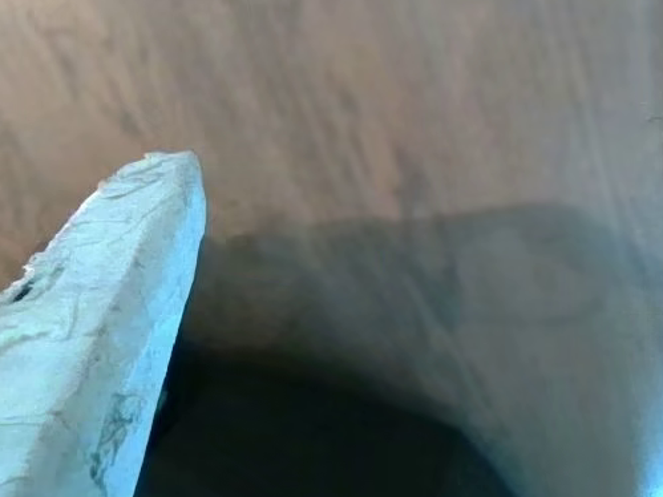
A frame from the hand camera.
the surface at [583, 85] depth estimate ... 44.3 centimetres
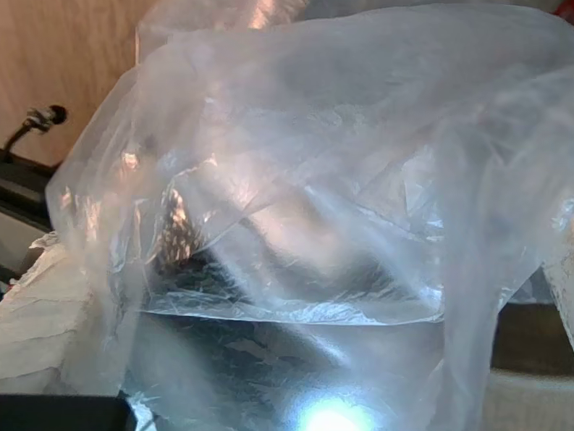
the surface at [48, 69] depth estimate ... 72.2 centimetres
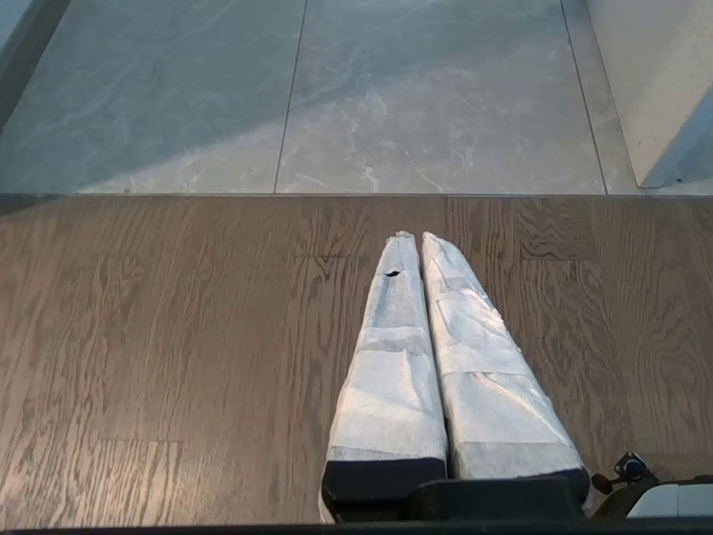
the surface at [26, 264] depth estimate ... 87.1 centimetres
